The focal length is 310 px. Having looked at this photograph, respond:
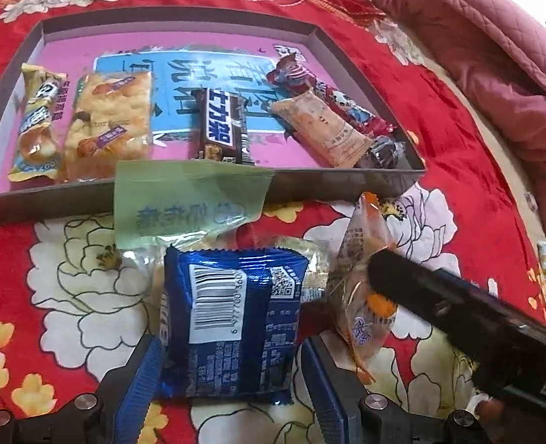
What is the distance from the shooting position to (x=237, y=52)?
270 millimetres

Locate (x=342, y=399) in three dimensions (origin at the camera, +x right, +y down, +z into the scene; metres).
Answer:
(0.021, 0.049, 0.075)

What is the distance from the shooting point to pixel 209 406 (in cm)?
11.7

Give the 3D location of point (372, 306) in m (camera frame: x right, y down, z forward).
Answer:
(0.051, 0.041, 0.145)

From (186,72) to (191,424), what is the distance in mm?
246

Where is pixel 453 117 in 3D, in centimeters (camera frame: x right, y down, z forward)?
(27.6, -16.6, 39.3)

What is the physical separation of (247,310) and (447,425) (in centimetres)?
8.4

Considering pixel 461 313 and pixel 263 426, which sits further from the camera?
pixel 263 426

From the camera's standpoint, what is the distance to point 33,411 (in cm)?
8.3

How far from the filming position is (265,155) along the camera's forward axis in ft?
0.668

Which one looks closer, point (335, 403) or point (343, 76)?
point (335, 403)

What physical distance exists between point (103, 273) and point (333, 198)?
146 millimetres

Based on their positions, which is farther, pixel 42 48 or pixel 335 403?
pixel 42 48

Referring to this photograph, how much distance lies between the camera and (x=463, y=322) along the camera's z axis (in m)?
0.083

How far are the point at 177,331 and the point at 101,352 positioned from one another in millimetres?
45

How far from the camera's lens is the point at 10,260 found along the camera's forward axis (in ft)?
0.364

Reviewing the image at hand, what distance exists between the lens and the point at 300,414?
12.5 cm

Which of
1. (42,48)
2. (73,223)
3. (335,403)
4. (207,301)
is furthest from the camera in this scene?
(42,48)

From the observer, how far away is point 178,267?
0.112 meters

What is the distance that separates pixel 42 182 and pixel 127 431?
13.6 centimetres

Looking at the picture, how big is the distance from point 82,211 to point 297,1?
45.1cm

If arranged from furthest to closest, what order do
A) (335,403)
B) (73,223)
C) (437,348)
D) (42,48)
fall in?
(42,48)
(437,348)
(73,223)
(335,403)

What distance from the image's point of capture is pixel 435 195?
24.6cm
